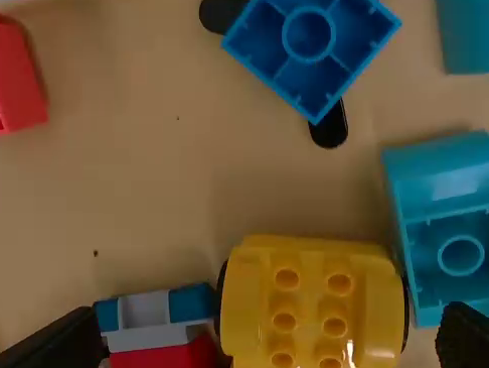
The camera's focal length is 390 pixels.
Q: In image coordinates, must the blue block at (312, 28) move up or down to reach the studded yellow block at (314, 322)?
Options: up | down
A: down
Q: Compared with the gripper, is the blue block at (312, 28) farther left?
Options: Yes | No
A: No
Q: Which direction, right or left, takes the gripper closer to the studded yellow block at (314, 322)?
Options: right | left
A: right
